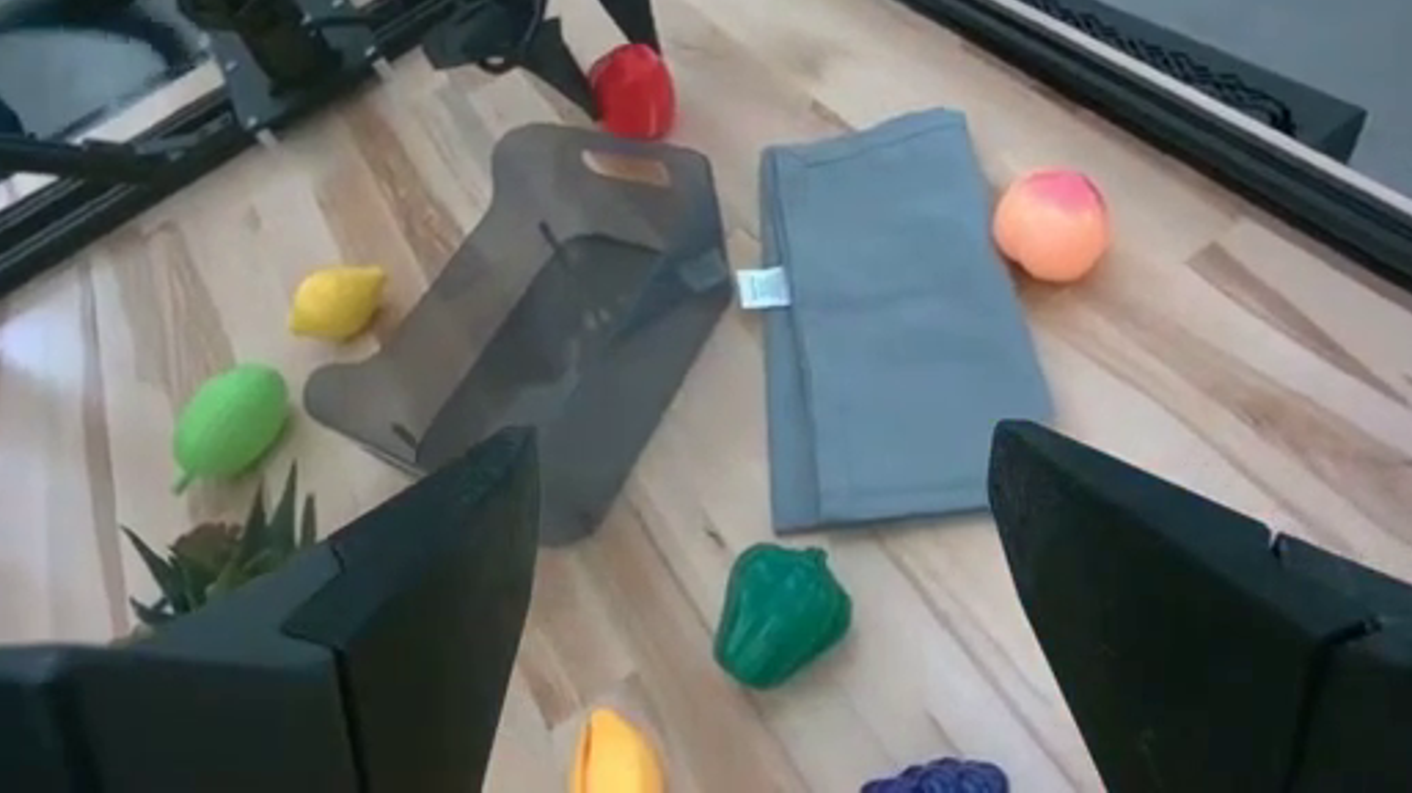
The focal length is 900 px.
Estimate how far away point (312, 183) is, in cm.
66.0
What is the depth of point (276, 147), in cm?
70.7
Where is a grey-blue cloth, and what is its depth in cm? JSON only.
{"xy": [904, 367], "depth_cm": 41.1}
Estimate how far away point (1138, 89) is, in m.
0.47
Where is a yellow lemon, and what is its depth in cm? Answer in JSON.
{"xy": [339, 293], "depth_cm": 52.5}
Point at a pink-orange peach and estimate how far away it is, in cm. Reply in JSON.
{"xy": [1050, 218], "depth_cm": 40.5}
